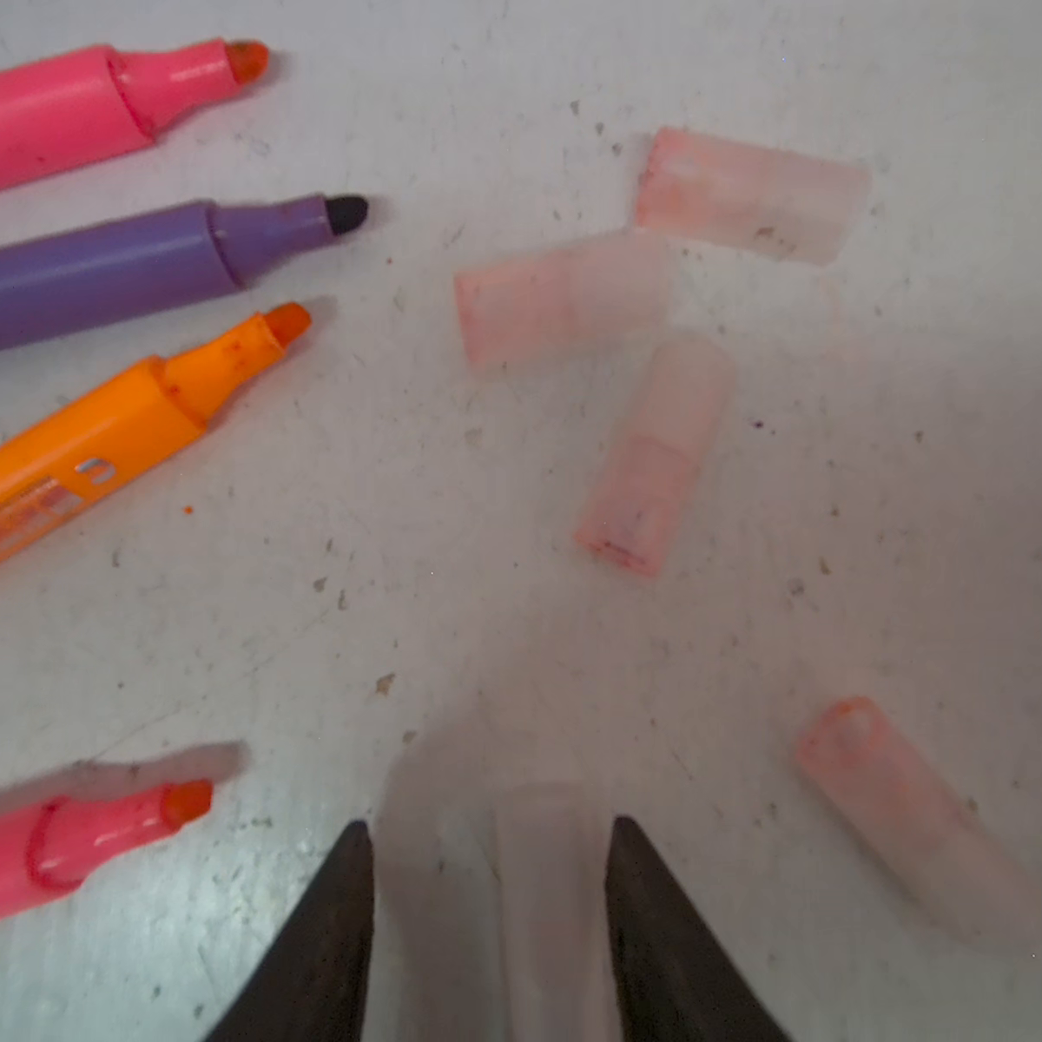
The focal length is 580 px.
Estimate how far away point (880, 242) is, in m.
0.11
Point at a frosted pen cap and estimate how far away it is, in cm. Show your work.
Position in the image: (689, 378)
Edge pixels: (613, 561), (704, 340)
Apparent size = sqrt((704 - 613)^2 + (561 - 340)^2) = 239 px
Real size: about 4.2 cm
Distance from the camera = focal length * real size / apparent size = 580 * 4.2 / 239 = 10.2 cm
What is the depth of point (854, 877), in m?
0.10
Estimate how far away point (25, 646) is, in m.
0.10
